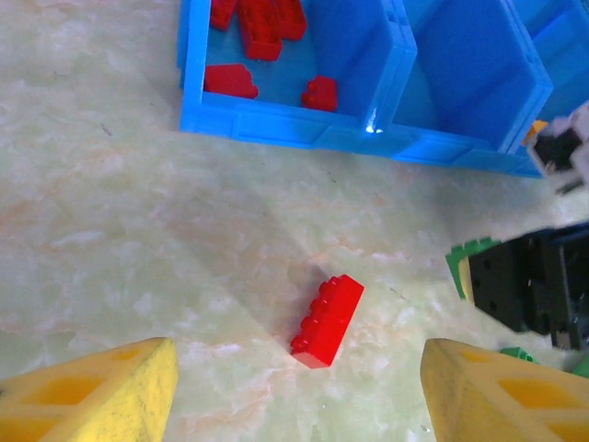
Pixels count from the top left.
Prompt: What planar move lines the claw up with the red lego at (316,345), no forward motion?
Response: Adjust 1.1 cm to the right and 11.5 cm down.

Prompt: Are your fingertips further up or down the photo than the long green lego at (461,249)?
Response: The fingertips are further down in the photo.

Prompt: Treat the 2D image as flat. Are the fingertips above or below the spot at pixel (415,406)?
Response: The fingertips appear above the spot at pixel (415,406) in the 2D image.

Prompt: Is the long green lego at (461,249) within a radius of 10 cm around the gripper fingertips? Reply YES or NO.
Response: NO

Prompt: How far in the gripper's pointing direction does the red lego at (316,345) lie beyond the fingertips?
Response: 9.9 cm along the approach axis.

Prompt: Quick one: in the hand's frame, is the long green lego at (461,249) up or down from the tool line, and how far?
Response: The TCP, moving up or down in the gripper frame to center on the long green lego at (461,249), needs to go 9.1 cm down.

